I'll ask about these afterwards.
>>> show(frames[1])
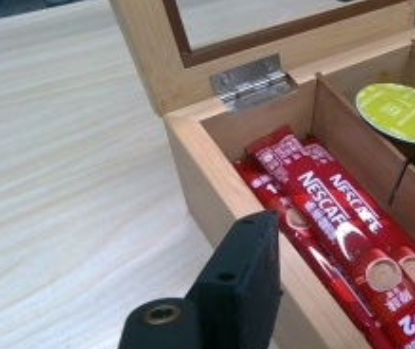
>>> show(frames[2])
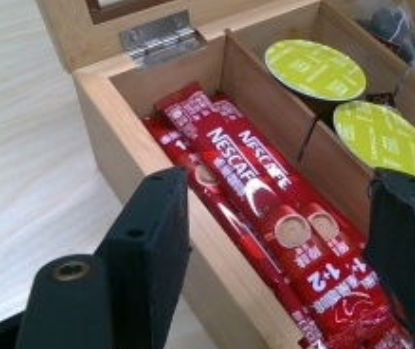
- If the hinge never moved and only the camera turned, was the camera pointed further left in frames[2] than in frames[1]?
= no
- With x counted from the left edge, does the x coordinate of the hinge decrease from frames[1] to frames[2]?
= yes
